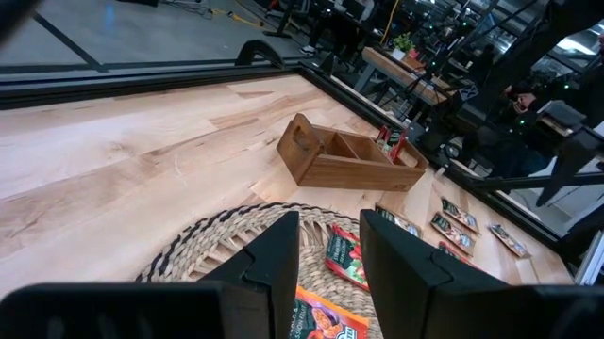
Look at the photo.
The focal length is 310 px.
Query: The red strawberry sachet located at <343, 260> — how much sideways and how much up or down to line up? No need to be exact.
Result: Shift it 3 cm to the right and 13 cm down.
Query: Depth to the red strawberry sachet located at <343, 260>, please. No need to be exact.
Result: I'd estimate 30 cm.
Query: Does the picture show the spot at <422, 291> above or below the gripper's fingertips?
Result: In the picture, the spot at <422, 291> is below the gripper's fingertips.
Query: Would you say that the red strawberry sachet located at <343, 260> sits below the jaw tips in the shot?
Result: Yes.
